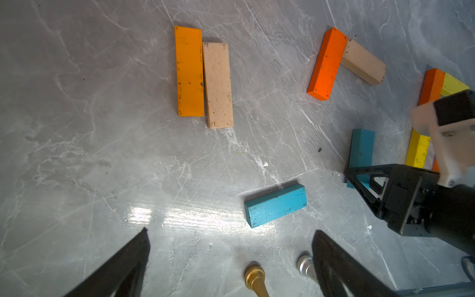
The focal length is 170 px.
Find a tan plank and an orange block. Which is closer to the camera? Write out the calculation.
Tan plank: at (220, 119), depth ≈ 19.4 cm
Orange block: at (334, 43), depth ≈ 23.1 cm
Depths: 19.4 < 23.1
Closer to the camera: tan plank
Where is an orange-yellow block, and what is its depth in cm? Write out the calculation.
Location: (188, 40)
Endpoints: (176, 71), (203, 70)
Span in pixels = √((203 − 176)² + (71 − 70)²) = 27 px
Physical span ≈ 2.8 cm
Distance = focal length × physical span / span in pixels = 170 × 2.8 / 27 = 17.6 cm
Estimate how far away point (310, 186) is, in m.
0.258
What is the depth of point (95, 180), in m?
0.176
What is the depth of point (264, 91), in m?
0.222
